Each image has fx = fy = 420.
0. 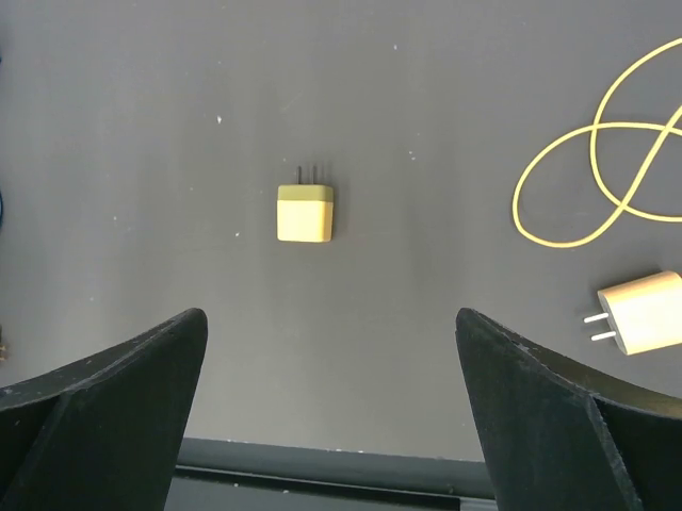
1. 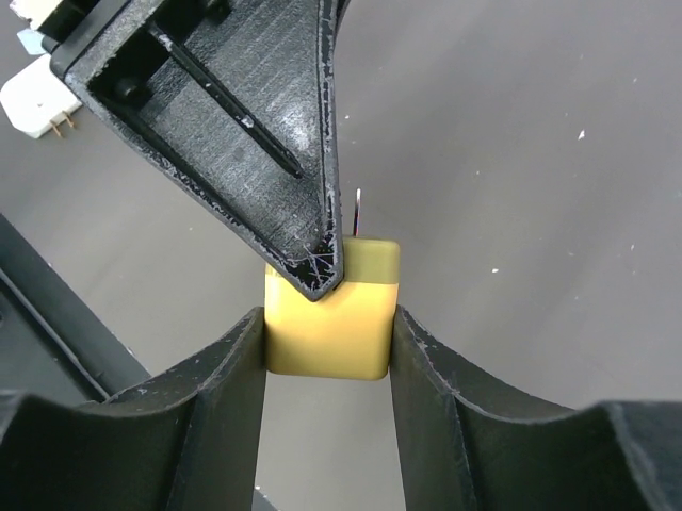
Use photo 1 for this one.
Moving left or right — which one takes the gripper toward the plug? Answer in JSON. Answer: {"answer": "left"}
